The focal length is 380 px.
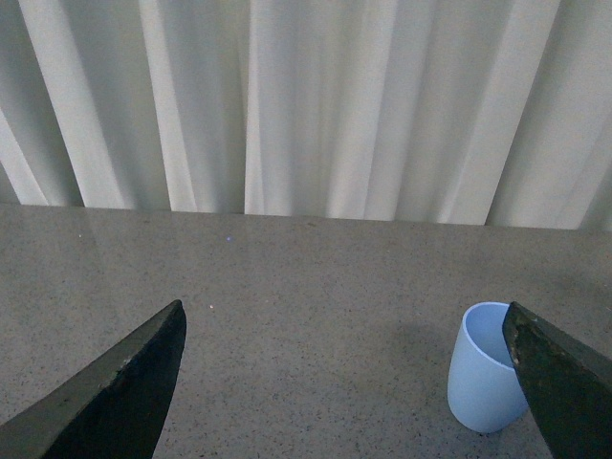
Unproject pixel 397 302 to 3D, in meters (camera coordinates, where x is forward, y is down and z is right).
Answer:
(0.495, 0.088, 0.119)

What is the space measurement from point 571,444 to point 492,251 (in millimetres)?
584

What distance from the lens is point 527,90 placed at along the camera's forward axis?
1.778ft

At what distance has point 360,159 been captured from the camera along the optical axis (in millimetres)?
605

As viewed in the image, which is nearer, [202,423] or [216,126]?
[202,423]

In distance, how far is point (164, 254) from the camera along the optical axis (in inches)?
22.24

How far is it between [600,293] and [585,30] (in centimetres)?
35.7

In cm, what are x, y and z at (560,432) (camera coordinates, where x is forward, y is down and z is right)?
(8.0, 4.2, 5.4)

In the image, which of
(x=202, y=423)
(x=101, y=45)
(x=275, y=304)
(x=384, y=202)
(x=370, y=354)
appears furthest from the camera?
(x=384, y=202)

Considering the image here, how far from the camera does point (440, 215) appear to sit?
0.68 m

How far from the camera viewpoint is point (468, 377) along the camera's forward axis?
319 mm

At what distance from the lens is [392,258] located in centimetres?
58.0

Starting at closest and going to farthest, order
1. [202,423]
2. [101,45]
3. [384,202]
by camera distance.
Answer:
[202,423] → [101,45] → [384,202]

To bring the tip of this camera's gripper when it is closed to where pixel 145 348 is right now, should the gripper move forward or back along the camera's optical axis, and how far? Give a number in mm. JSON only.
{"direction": "back", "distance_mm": 24}

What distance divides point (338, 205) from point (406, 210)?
4.98 inches

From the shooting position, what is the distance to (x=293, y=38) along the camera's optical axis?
0.52 m

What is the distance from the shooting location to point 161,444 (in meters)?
0.33

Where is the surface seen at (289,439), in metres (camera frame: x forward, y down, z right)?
(0.336, 0.181, -0.014)

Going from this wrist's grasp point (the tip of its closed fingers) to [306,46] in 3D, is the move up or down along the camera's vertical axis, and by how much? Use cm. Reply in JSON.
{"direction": "up", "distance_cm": 28.6}

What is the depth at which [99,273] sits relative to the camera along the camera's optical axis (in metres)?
0.52

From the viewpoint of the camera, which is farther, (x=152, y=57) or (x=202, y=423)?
(x=152, y=57)

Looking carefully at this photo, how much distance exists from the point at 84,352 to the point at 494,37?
642 millimetres

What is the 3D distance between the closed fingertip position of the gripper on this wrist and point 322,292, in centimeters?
41.0

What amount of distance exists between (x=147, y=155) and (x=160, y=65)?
0.18 meters

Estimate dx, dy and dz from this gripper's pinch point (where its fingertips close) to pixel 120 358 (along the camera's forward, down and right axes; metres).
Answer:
(-0.027, 0.003, -0.046)

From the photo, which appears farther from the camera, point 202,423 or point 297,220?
point 297,220

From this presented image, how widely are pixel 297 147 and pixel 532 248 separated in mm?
415
